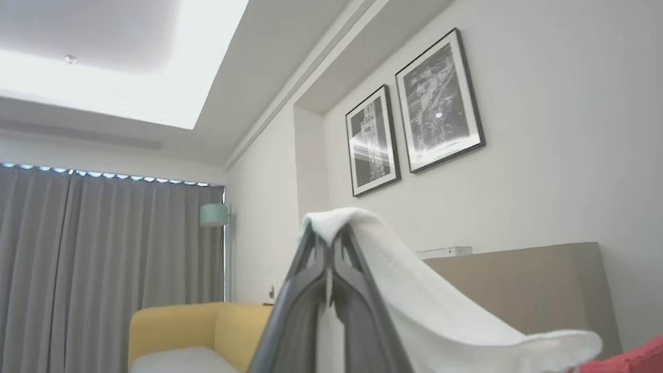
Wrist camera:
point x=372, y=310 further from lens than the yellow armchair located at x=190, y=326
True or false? false
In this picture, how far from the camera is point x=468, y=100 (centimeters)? roughly 138.7 cm
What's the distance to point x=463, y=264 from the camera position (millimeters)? roughly 1056 mm
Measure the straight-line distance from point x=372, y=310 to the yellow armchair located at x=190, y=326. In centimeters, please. roughly 294.1 cm
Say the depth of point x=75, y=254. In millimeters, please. roughly 2837 mm
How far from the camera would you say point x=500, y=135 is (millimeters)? roughly 1287 mm
